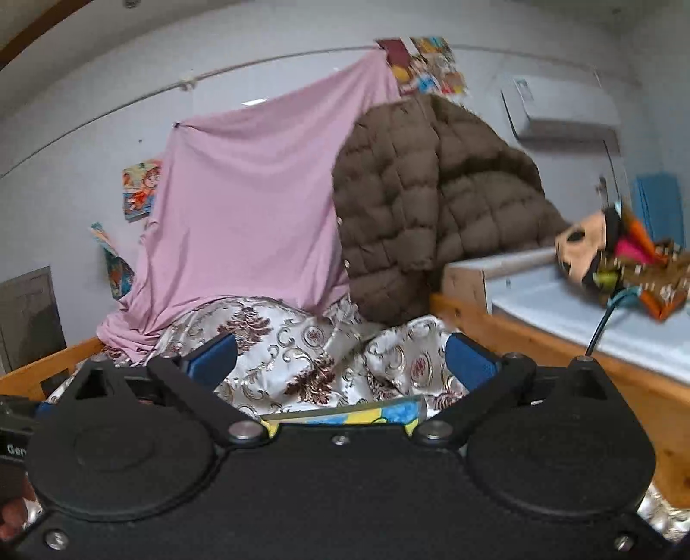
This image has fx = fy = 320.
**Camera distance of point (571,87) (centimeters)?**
Roughly 118.6 cm

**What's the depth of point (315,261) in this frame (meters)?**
Roughly 1.229 m

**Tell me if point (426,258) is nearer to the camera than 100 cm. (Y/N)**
Y

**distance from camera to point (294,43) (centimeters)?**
Roughly 125.7 cm

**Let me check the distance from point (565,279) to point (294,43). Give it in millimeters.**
Roughly 1494 mm

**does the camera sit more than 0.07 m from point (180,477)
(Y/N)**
N

